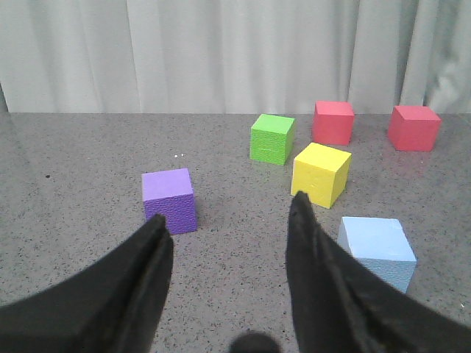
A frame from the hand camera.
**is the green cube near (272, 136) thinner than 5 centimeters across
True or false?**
False.

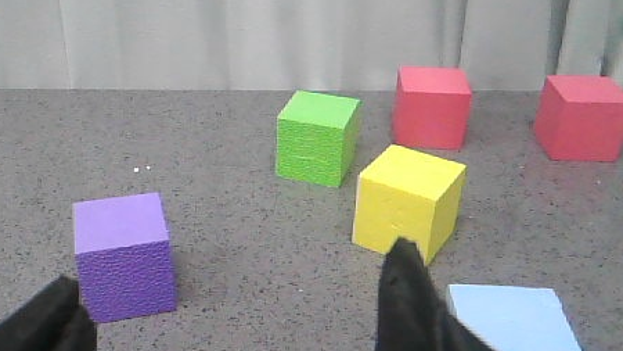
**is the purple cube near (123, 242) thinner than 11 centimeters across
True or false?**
True.

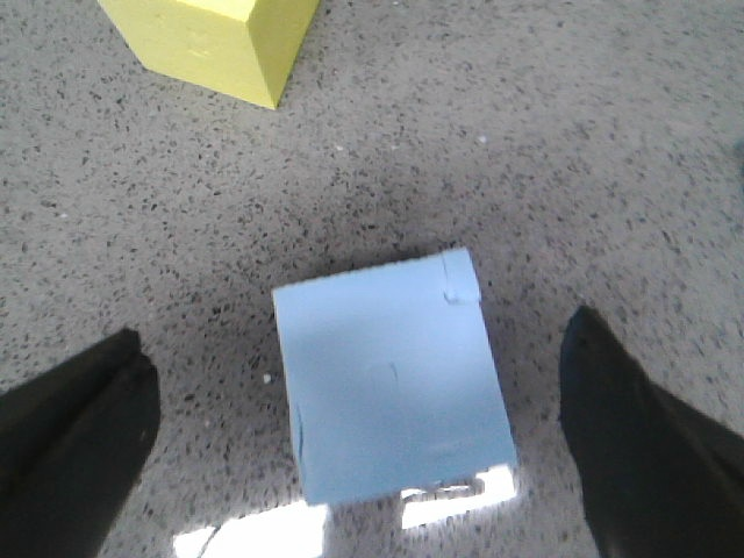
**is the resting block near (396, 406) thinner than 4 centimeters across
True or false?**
False.

